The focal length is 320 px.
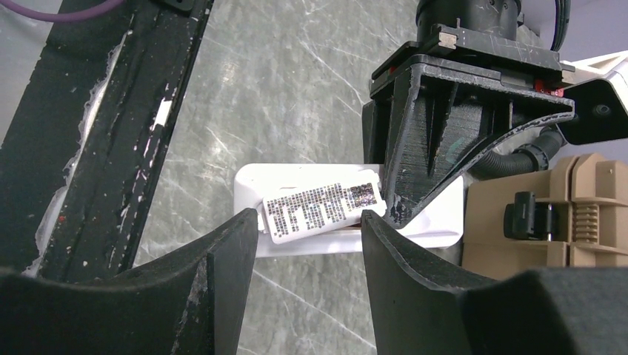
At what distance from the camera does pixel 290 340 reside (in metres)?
0.382

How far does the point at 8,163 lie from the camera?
276mm

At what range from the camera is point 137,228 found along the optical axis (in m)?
0.320

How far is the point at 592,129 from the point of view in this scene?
204mm

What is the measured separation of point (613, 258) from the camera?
0.353 metres

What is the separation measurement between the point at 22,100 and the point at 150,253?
17.8 cm

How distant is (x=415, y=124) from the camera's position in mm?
168

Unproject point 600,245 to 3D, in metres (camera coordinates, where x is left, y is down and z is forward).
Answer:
(-0.313, 0.078, 0.355)

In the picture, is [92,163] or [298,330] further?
[298,330]

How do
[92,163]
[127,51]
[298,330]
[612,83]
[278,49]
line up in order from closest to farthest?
[612,83] → [92,163] → [127,51] → [298,330] → [278,49]

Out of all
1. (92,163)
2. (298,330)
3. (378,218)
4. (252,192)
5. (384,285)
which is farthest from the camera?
(298,330)

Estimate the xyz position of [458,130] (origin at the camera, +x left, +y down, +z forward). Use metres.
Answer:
(-0.075, -0.025, 0.173)

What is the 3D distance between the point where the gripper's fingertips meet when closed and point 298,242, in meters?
0.022

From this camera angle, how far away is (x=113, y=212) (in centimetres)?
31.1

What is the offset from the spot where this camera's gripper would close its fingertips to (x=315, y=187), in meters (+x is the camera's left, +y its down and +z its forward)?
(-0.003, -0.013, 0.008)

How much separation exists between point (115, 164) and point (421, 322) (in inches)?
13.39

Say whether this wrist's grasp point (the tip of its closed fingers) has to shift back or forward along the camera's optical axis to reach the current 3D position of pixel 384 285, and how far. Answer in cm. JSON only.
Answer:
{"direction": "back", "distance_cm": 5.8}

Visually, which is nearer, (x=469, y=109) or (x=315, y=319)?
(x=469, y=109)

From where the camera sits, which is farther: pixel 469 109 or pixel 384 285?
pixel 469 109

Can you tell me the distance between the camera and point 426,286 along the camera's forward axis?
62 mm

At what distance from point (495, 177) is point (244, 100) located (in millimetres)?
441

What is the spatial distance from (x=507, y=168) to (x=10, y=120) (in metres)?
0.660

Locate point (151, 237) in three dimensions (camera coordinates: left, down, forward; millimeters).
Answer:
(172, 62, 326)

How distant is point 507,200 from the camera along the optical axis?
47.4 cm

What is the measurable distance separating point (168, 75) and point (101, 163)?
0.381 ft

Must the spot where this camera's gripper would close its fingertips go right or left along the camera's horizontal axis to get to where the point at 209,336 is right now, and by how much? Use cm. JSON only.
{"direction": "left", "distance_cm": 2.4}

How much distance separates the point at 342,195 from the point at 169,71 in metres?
0.290
